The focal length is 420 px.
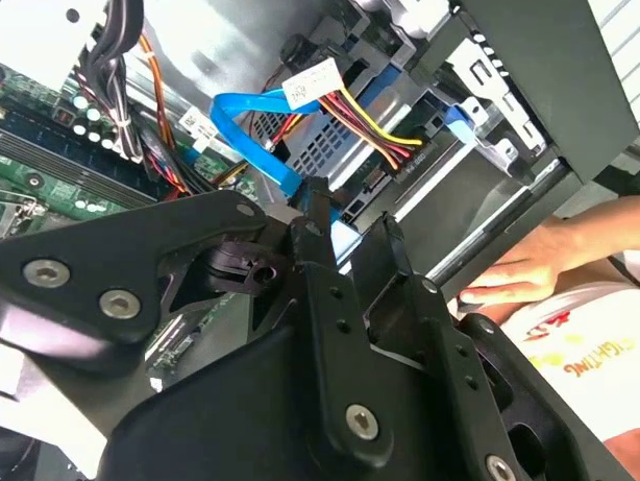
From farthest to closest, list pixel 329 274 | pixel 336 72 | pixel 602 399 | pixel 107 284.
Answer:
1. pixel 602 399
2. pixel 336 72
3. pixel 329 274
4. pixel 107 284

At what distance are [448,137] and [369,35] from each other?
0.278 feet

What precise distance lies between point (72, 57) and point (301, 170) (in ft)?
0.41

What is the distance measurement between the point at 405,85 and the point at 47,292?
0.580 ft

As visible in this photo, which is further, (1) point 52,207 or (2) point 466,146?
(1) point 52,207

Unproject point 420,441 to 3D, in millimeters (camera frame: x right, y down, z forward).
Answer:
(18, 35, 72)

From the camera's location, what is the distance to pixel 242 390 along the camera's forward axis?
0.07 metres

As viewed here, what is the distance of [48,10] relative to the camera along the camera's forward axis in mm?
113

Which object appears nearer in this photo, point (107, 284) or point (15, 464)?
point (107, 284)

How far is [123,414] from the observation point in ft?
0.20

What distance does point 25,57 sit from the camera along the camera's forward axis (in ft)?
0.39

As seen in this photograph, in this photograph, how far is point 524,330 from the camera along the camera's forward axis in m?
0.69

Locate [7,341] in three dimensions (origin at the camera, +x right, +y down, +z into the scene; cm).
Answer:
(-4.7, 1.5, 6.2)

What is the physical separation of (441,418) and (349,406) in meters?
0.02

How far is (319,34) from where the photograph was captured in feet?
0.92

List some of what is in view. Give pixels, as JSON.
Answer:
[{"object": "thin light-blue flat data cable", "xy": [247, 103]}]

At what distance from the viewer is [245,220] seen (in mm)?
106

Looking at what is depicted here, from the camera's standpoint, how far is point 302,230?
0.378 feet
